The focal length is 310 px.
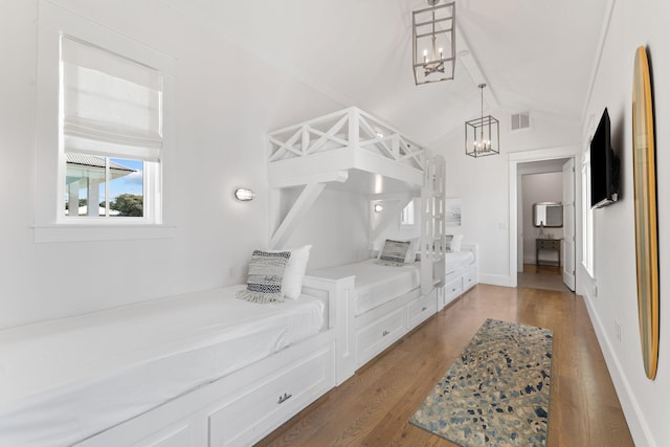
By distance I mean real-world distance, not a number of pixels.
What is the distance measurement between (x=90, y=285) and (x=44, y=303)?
241 mm

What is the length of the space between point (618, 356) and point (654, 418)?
111cm

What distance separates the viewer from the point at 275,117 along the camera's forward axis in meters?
3.33

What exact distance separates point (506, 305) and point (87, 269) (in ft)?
16.8

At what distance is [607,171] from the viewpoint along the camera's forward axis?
2016mm

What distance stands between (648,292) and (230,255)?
287 centimetres

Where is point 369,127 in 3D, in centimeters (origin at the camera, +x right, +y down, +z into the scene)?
(31, -87, 276)

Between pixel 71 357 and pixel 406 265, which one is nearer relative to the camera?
pixel 71 357

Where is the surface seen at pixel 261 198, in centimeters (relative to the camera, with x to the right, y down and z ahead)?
(-77, -26, 320)

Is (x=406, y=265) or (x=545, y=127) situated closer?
(x=406, y=265)

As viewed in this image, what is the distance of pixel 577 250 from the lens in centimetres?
538

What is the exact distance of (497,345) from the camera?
3.15 m

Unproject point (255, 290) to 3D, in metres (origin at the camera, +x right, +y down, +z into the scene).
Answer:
(-0.65, 0.55, 2.50)

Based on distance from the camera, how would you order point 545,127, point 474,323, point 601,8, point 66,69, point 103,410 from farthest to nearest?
1. point 545,127
2. point 474,323
3. point 601,8
4. point 66,69
5. point 103,410

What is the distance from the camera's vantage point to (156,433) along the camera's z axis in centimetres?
138

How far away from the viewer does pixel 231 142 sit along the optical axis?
9.56 feet

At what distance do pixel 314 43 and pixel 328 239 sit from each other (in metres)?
2.32

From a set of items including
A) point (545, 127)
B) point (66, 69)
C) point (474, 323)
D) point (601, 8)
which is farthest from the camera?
point (545, 127)

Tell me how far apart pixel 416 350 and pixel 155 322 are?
239 cm

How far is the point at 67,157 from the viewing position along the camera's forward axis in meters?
2.08

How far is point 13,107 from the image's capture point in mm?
1786

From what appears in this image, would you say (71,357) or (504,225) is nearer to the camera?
(71,357)

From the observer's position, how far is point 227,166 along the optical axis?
2881mm
